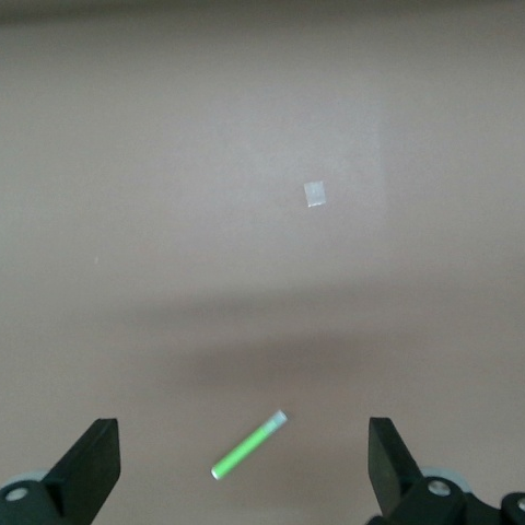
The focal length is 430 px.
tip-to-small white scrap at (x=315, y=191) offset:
67 millimeters right, then 126 millimeters up, then 401 millimeters forward
